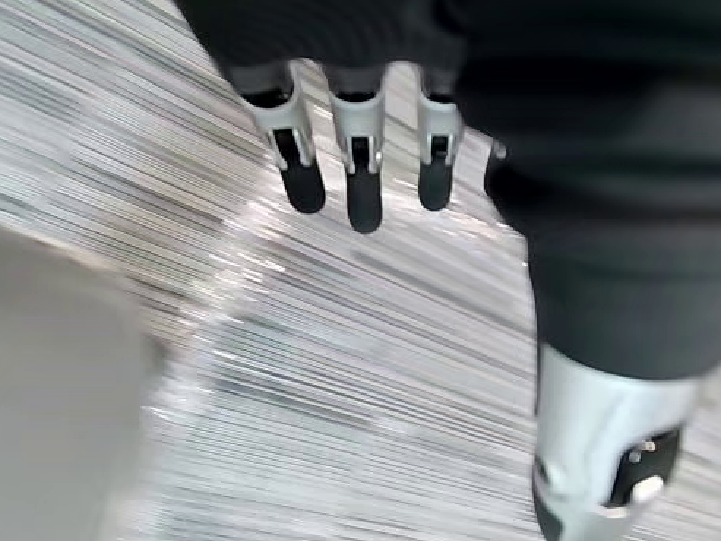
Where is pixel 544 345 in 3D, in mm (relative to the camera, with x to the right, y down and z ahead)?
(31, 13, 71)

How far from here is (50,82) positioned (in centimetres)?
50.1

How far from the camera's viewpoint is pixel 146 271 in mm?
516

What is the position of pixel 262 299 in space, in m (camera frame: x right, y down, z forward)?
(-0.119, 0.036, 0.561)

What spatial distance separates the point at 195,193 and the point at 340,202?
0.574 feet

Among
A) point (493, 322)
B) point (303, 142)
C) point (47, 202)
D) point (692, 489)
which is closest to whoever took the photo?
point (303, 142)

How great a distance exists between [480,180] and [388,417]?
39.5 cm

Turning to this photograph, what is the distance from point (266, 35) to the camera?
0.227 feet

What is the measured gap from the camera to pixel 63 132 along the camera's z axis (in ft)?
1.644

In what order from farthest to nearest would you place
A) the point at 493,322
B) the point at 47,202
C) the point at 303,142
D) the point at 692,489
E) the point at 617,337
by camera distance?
the point at 692,489 → the point at 493,322 → the point at 47,202 → the point at 303,142 → the point at 617,337

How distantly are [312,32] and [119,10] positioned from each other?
0.581 metres

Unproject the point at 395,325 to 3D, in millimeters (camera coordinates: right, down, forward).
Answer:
(50, 78, 628)

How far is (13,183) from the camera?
0.481m

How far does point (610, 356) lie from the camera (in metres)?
0.062

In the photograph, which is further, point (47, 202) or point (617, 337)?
point (47, 202)

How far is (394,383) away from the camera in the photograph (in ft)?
2.038

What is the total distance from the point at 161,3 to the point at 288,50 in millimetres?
586

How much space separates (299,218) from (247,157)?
93mm

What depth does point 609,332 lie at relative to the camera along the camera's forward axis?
6.0 cm

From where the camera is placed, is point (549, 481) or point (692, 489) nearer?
point (549, 481)

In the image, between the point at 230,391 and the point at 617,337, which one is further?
the point at 230,391

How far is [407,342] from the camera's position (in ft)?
2.078

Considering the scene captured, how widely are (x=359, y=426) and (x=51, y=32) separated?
1.819ft
